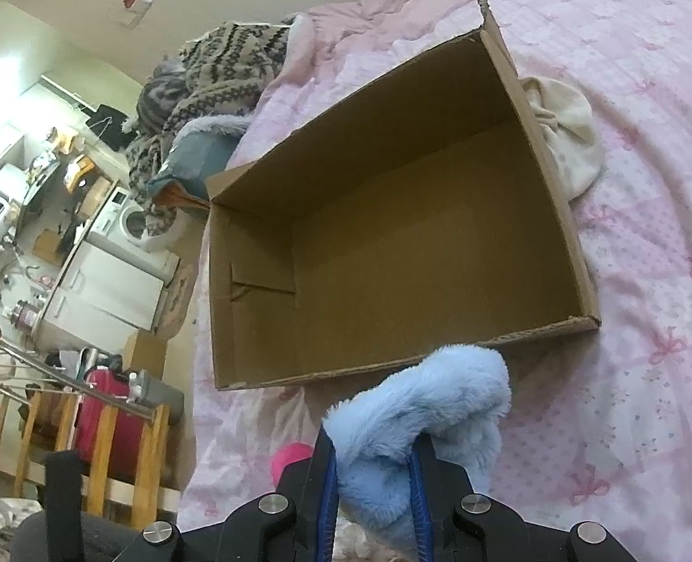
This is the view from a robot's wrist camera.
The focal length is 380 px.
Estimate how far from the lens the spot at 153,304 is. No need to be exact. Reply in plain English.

Looks like 268 centimetres.

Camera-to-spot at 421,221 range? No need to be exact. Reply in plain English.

Its depth is about 31 centimetres.

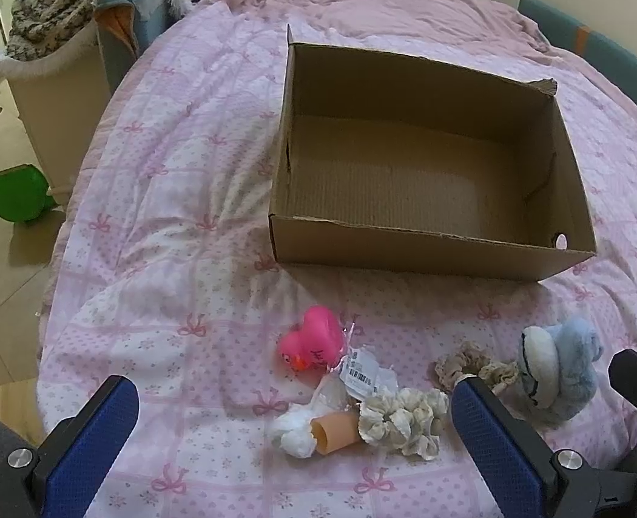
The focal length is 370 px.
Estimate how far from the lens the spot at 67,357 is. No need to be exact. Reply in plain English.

Looks like 24 centimetres.

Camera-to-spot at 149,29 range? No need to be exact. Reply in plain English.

Its depth is about 49 centimetres.

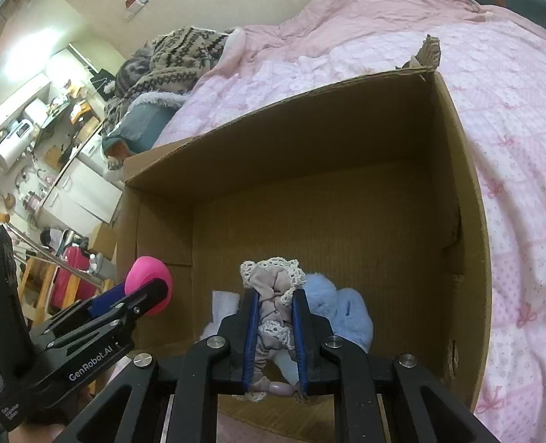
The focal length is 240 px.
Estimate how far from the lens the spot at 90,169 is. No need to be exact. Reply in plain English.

Looks like 211 centimetres.

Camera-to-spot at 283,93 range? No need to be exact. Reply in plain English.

Its depth is about 51 centimetres.

